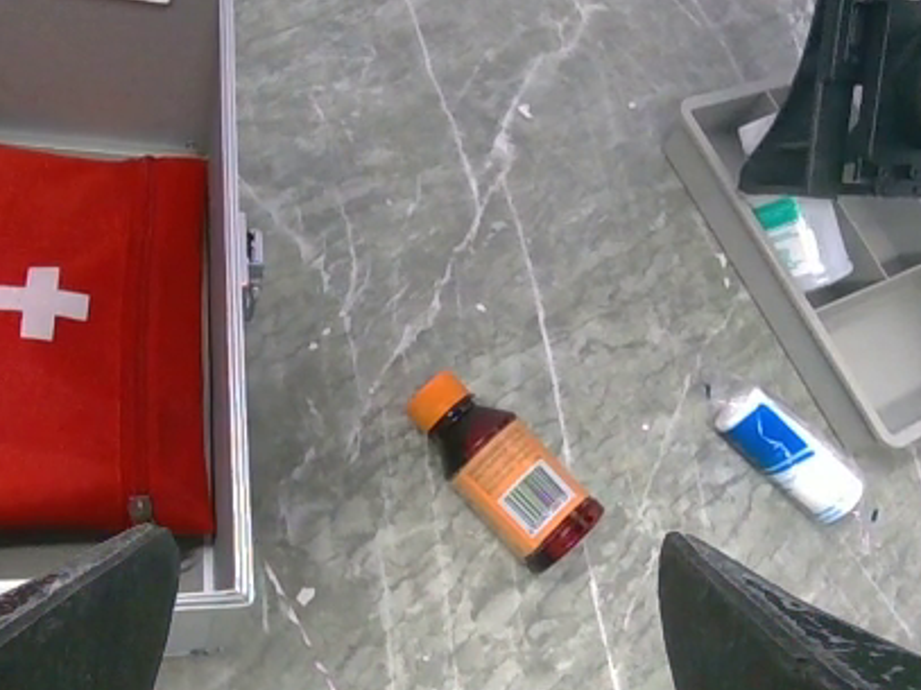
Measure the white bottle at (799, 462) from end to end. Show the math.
Physical size ≈ 9.8 cm
Edge pixels: (713, 387), (853, 509)
Apparent size = sqrt((853 - 713)^2 + (509 - 387)^2) = 186 px
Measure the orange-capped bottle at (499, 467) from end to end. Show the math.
Physical size ≈ 9.8 cm
Edge pixels: (425, 388), (574, 546)
Apparent size = sqrt((574 - 425)^2 + (546 - 388)^2) = 217 px
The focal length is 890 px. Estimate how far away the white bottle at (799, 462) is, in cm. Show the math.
Depth = focal length * physical size / apparent size = 890 * 9.8 / 186 = 46.9 cm
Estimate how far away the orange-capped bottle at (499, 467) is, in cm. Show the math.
Depth = focal length * physical size / apparent size = 890 * 9.8 / 217 = 40.2 cm
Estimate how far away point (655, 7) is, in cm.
59.3
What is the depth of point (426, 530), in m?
0.417
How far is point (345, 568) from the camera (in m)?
0.399
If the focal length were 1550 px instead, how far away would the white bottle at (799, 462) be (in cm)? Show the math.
Depth = focal length * physical size / apparent size = 1550 * 9.8 / 186 = 81.7 cm
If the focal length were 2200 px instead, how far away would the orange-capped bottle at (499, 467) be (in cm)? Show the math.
Depth = focal length * physical size / apparent size = 2200 * 9.8 / 217 = 99.4 cm
